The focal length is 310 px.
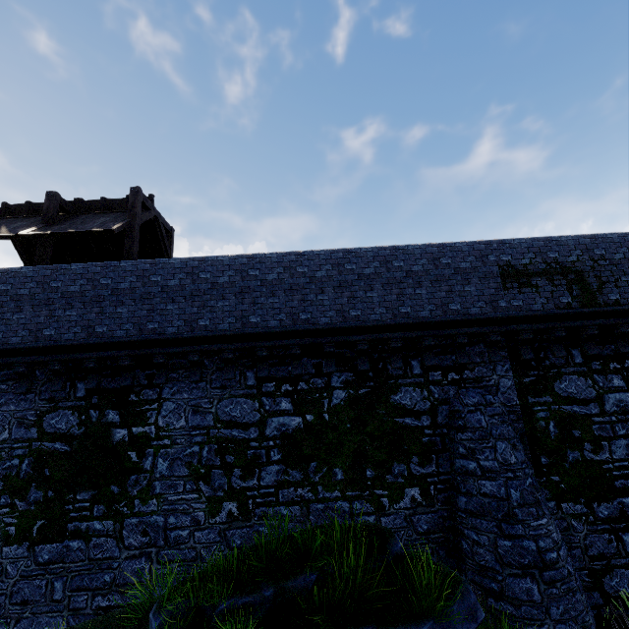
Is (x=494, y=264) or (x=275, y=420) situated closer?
(x=275, y=420)

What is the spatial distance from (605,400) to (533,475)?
3.67 m

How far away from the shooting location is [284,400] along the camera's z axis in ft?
30.4

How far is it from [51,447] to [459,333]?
1219 centimetres

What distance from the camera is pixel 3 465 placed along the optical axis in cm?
877

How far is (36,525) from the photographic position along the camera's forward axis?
8.41 meters

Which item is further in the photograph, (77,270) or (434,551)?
(77,270)

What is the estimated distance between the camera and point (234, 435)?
355 inches

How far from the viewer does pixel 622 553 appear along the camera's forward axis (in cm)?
834

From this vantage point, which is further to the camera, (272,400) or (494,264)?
(494,264)

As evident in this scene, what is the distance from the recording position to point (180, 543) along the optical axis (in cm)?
832

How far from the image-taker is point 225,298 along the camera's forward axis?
952cm

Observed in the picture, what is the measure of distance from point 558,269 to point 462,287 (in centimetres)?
315

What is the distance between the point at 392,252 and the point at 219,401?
6972 millimetres

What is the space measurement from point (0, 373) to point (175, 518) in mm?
6816

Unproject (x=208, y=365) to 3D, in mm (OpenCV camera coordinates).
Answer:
(-3194, 1530, 9508)

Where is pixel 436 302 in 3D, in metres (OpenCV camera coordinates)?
(3.71, -0.37, 9.53)

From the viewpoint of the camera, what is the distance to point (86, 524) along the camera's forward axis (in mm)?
8422

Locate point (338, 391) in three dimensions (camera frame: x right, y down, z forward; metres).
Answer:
(0.71, 2.29, 9.34)

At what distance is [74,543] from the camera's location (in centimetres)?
831

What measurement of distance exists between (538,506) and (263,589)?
675 cm
